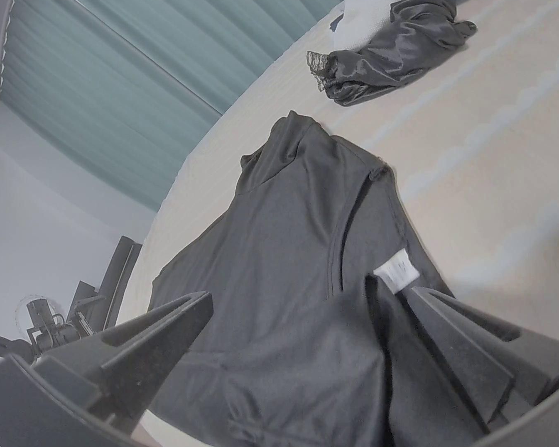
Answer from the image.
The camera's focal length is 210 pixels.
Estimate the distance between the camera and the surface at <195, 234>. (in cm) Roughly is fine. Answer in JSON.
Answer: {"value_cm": 47}
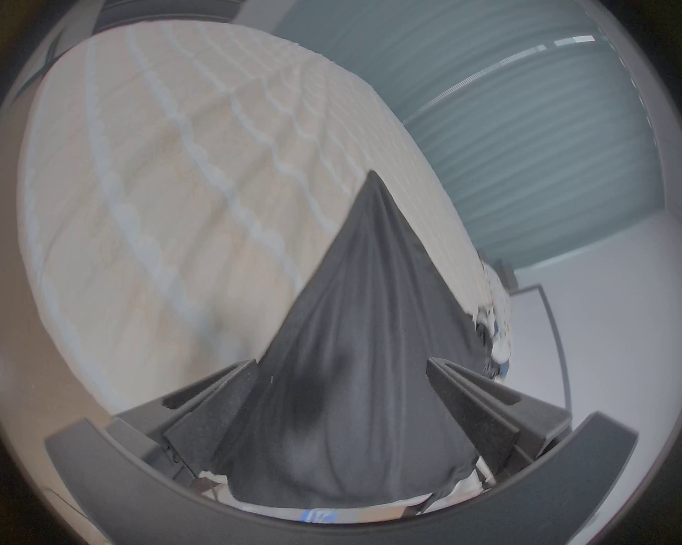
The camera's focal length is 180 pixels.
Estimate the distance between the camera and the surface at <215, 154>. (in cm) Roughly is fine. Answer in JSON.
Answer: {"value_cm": 13}
